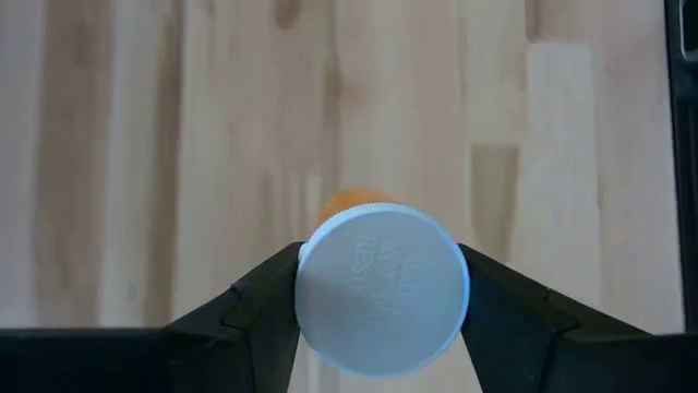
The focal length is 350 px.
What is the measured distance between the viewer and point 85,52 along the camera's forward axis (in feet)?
0.735

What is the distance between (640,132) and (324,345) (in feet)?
0.854

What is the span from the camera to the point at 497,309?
77mm

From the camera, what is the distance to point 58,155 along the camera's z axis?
220 millimetres

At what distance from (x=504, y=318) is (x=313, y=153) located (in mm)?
172

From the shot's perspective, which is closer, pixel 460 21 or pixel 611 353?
pixel 611 353

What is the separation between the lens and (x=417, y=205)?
0.746 ft

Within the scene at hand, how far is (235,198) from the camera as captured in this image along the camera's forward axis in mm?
224

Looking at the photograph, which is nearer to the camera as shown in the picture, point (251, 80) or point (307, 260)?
point (307, 260)

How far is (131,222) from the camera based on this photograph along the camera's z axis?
0.220 meters

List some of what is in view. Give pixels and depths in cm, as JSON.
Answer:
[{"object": "orange bottle", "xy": [381, 289], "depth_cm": 9.1}]

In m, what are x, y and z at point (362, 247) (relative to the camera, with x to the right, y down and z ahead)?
(0.003, 0.012, 0.088)

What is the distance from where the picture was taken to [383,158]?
228 mm

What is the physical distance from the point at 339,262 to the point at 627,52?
26.7 centimetres

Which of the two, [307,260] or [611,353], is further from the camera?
[307,260]

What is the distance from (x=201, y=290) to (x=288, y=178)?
0.291 feet

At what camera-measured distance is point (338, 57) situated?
23.0cm

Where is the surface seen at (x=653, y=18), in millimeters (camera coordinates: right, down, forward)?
(206, -124, 239)
